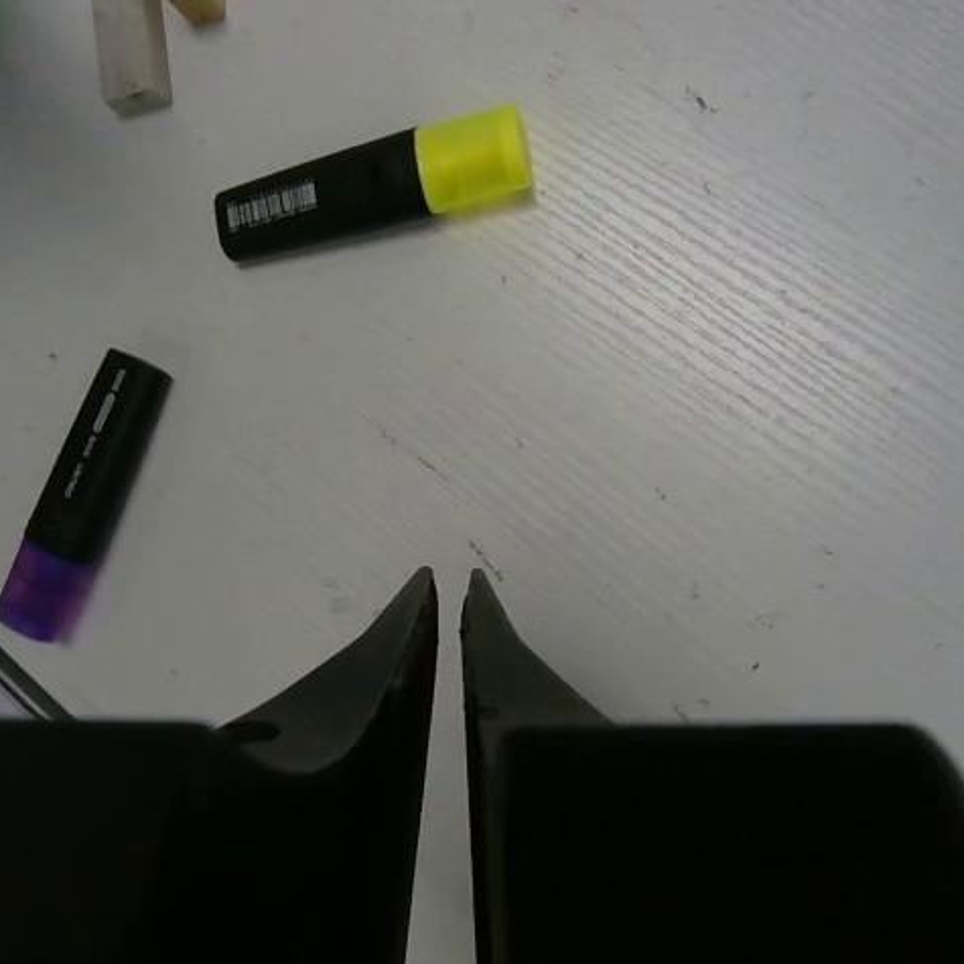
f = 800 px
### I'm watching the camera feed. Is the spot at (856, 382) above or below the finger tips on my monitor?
Above

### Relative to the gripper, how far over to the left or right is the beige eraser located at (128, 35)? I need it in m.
left 0.116

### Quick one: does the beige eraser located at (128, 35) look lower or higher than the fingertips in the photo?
Higher

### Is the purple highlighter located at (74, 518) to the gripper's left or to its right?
left

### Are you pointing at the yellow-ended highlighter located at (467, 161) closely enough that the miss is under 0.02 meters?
Yes

